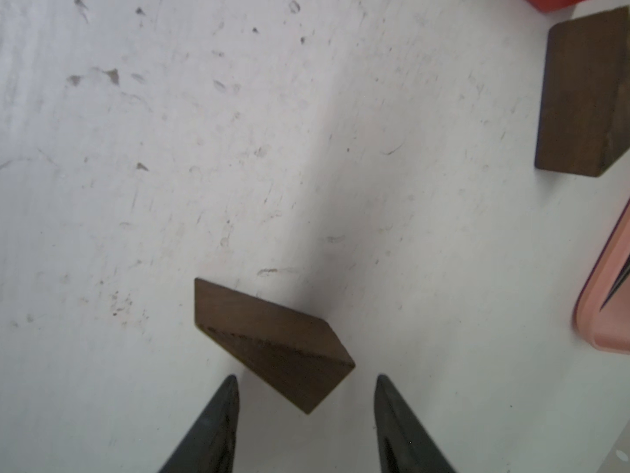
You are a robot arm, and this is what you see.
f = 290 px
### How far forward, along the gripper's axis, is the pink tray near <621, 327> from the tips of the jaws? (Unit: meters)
0.123 meters

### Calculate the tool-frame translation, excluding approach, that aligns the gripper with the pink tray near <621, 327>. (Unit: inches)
right by 10.3 inches; down by 3.7 inches

